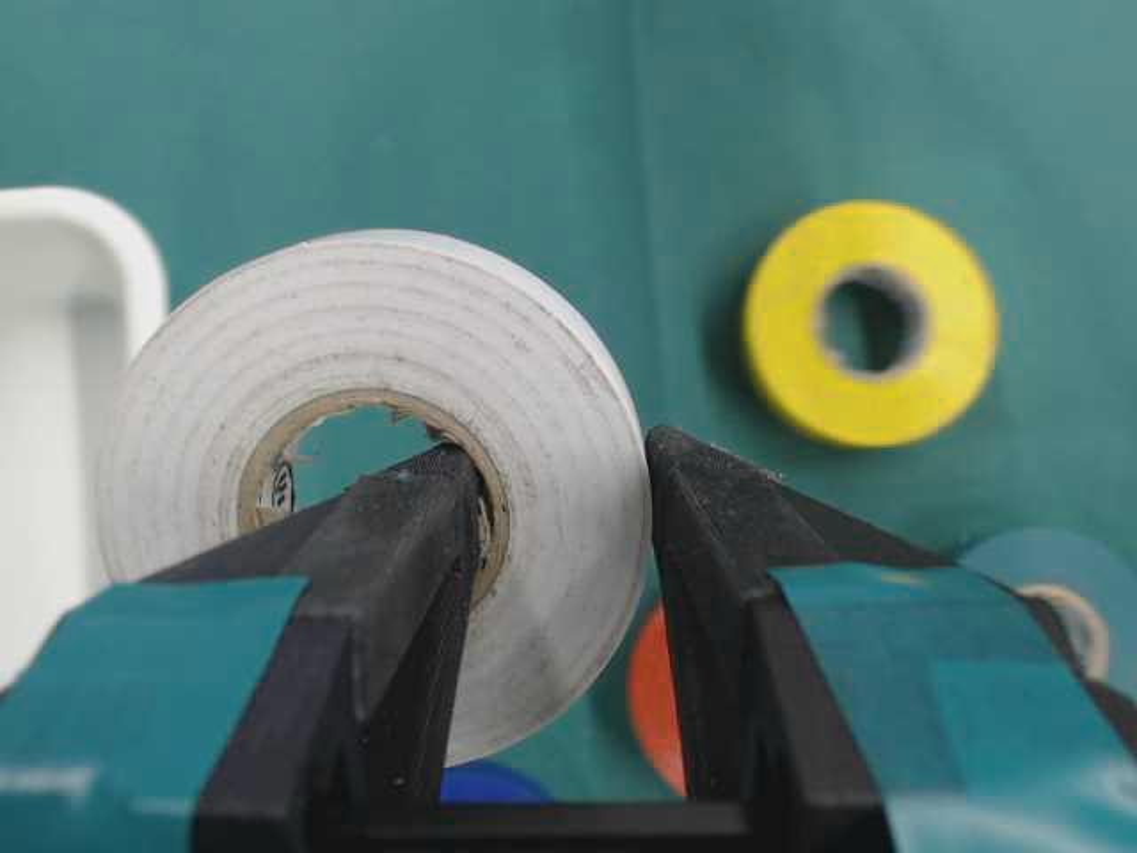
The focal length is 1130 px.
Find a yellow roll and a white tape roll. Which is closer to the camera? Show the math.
Yellow roll: pixel (890, 247), depth ≈ 34.6 cm
White tape roll: pixel (423, 324), depth ≈ 13.9 cm
Compare the depths: 13.9 < 34.6
Closer to the camera: white tape roll
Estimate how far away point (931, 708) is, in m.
0.076
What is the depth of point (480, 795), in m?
0.333
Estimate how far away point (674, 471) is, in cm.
13.7
